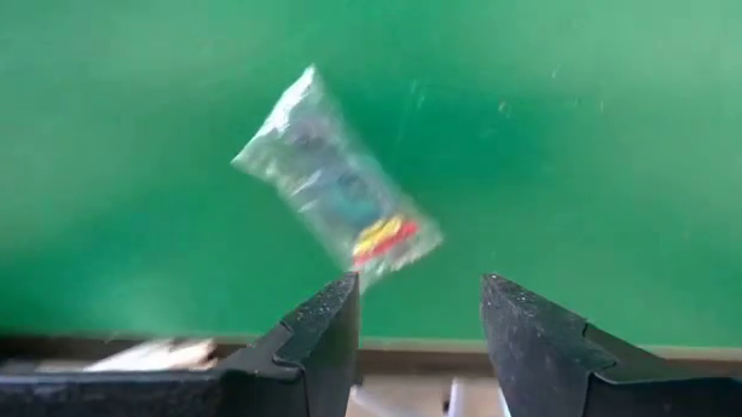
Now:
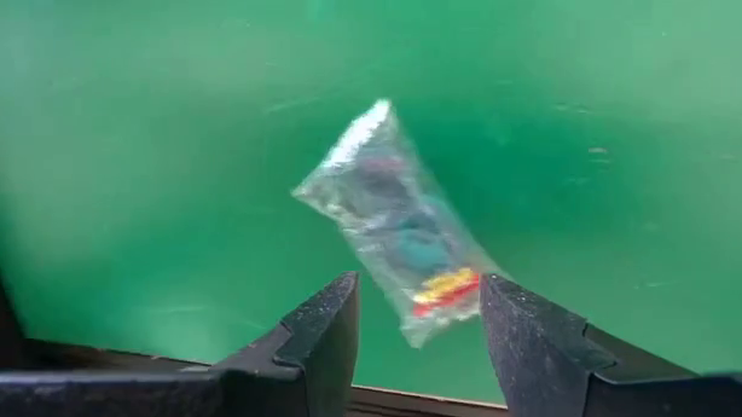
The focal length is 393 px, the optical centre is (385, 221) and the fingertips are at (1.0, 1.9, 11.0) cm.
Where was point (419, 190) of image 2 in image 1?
[348, 149]
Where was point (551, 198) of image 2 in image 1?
[467, 151]
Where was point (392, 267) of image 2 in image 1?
[328, 223]
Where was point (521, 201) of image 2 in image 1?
[441, 155]
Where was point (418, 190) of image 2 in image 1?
[347, 150]
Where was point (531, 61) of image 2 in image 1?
[442, 27]
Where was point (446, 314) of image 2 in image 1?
[381, 264]
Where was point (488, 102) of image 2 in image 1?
[406, 66]
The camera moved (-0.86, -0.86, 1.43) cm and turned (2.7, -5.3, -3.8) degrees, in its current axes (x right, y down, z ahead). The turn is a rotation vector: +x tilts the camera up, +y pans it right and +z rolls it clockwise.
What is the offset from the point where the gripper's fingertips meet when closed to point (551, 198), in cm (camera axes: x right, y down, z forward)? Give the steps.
Match in image 1: (467, 151)
Lens distortion: small
With the camera's turn undone = (467, 151) rotated by (-2.7, 5.3, 3.8) degrees = (509, 175)
Shift in x = 509 - 551 = -42 px
Pixels from centre = 509 - 385 = 124 px
Depth = (focal length * move right - pixels from centre * move ahead) / shift = (393 * (-0.86) - 124 * 1.43) / (-42) = (-337.98 - 177.32) / (-42) = -515.3 / (-42) = 12.3 cm
Right of the camera = (x - centre x) * depth / focal length = (551 - 385) * 12.3 / 393 = 5.2 cm
Down from the camera = (y - centre y) * depth / focal length = (198 - 221) * 12.3 / 393 = -0.7 cm
From the fingertips = (right, down, depth) - fingertips = (5.2, -0.7, 12.3) - (1.0, 1.9, 11.0) = (4.2, -2.6, 1.3) cm
Would the fingertips close on that exact spot? no
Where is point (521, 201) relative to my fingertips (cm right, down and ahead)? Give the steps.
Match in image 1: (441, 155)
Lens distortion: small
With the camera's turn undone = (441, 155) rotated by (-2.7, 5.3, 3.8) degrees = (482, 178)
Shift in x = 482 - 521 = -39 px
Pixels from centre = 482 - 385 = 97 px
Depth = (focal length * move right - pixels from centre * move ahead) / shift = (393 * (-0.86) - 97 * 1.43) / (-39) = (-337.98 - 138.71) / (-39) = -476.69 / (-39) = 12.2 cm
Right of the camera = (x - centre x) * depth / focal length = (521 - 385) * 12.2 / 393 = 4.2 cm
Down from the camera = (y - centre y) * depth / focal length = (201 - 221) * 12.2 / 393 = -0.6 cm
From the fingertips = (right, down, depth) - fingertips = (4.2, -0.6, 12.2) - (1.0, 1.9, 11.0) = (3.2, -2.5, 1.2) cm
Would the fingertips close on that exact spot? no
